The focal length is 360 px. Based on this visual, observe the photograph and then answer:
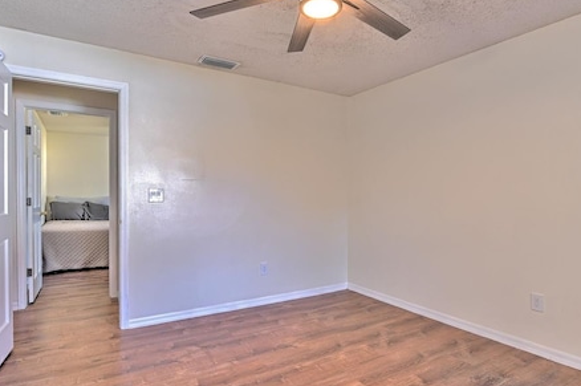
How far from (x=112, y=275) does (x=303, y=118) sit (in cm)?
269

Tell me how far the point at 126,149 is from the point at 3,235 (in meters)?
1.04

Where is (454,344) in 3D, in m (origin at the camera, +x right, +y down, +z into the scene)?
(1.25, 1.15, 2.60)

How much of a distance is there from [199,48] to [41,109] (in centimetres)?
182

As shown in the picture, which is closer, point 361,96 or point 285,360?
point 285,360

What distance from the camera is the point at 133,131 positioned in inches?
120

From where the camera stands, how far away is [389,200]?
145 inches

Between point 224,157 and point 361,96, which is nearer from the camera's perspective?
point 224,157

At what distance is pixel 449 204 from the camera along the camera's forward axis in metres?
3.07

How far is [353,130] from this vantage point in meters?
4.18

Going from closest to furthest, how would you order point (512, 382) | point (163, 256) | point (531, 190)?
1. point (512, 382)
2. point (531, 190)
3. point (163, 256)

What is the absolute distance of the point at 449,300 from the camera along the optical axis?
9.95 ft

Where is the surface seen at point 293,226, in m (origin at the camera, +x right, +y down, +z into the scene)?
(0.05, 0.37, 3.86)

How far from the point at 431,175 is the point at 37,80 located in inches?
129

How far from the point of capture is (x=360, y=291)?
158 inches

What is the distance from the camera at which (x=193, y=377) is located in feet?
7.13

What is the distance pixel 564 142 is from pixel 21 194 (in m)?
4.61

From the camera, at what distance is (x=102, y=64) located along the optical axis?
2951mm

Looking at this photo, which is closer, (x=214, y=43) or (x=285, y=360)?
(x=285, y=360)

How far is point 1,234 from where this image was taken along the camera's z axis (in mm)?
2347

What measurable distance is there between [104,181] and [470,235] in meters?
6.99

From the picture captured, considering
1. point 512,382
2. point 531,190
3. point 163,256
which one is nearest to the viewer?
point 512,382

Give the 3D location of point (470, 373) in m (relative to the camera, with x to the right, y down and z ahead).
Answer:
(1.14, 1.15, 2.16)
